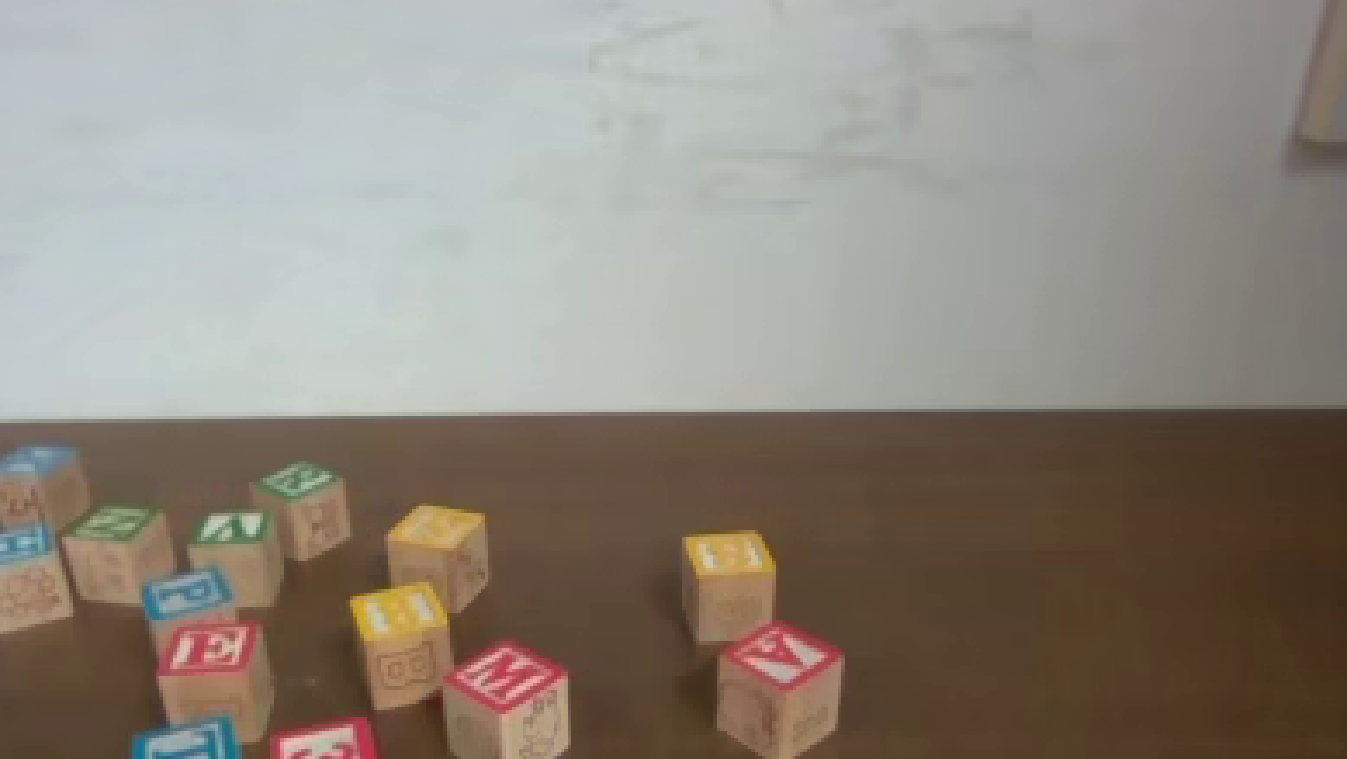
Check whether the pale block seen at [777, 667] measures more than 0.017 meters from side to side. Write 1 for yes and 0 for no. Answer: 1
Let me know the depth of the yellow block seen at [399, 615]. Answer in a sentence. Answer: From the lens, the yellow block seen at [399, 615] is about 0.398 meters away.
